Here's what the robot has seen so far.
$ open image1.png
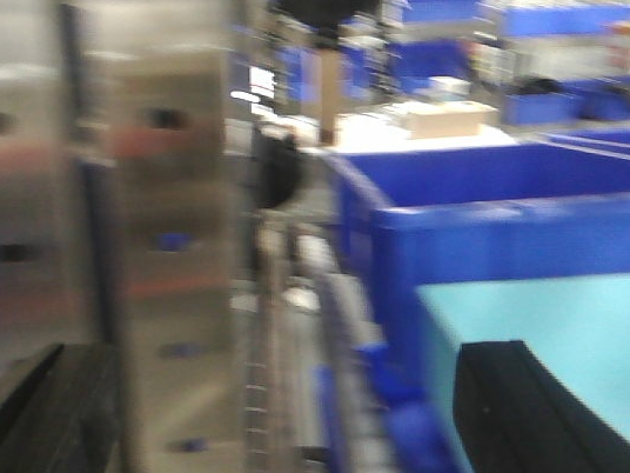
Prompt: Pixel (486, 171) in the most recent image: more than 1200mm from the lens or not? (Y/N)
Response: N.

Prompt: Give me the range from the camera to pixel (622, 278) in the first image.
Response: 516mm.

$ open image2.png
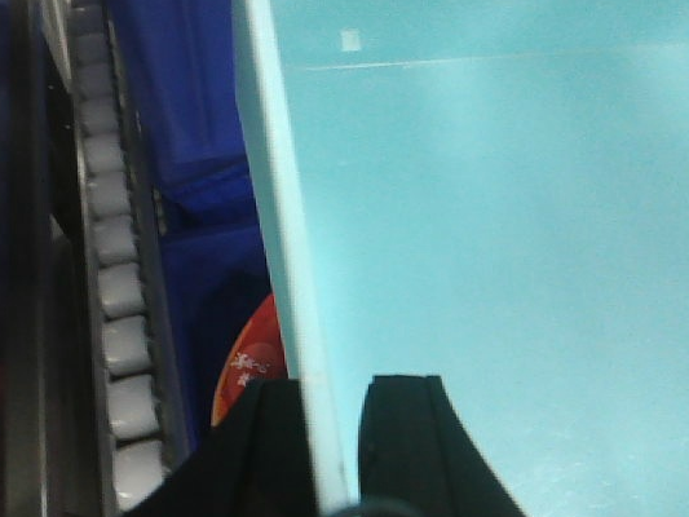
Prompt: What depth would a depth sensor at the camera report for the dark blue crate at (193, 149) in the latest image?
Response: 457mm.

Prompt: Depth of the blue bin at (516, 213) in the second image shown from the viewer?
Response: 229mm.

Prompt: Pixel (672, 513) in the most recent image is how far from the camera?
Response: 210mm.

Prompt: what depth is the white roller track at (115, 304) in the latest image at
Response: 395mm.

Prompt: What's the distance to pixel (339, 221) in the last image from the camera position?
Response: 224mm.

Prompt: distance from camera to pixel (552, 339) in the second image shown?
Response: 217mm.

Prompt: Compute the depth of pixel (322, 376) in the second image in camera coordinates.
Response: 102mm.

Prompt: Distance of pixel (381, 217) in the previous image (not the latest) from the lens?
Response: 518mm.

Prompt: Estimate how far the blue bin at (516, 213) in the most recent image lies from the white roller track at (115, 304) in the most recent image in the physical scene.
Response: 266mm.

